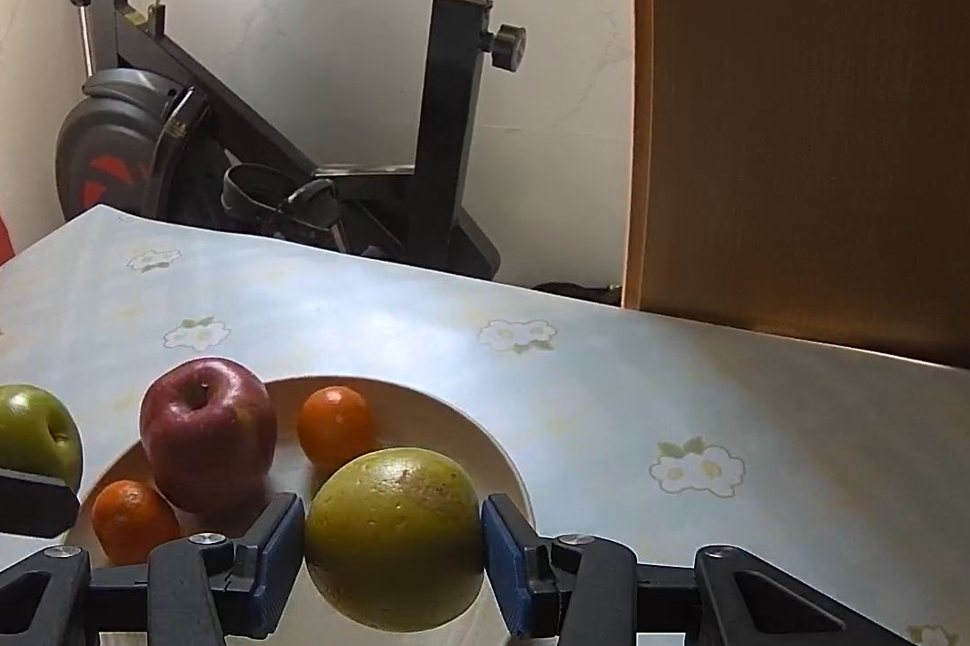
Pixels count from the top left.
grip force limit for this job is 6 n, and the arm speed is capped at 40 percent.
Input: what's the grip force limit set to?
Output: the grip force limit is 6 n.
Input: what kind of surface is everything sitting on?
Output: a table with a pale floral cover
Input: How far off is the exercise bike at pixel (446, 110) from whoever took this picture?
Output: Approximately 29.0 inches.
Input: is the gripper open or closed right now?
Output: partly open, closed around a fruit
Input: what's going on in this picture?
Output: a gripper is holding a round yellow-green fruit over a plate with other fruit on it, with an exercise bike in the background.
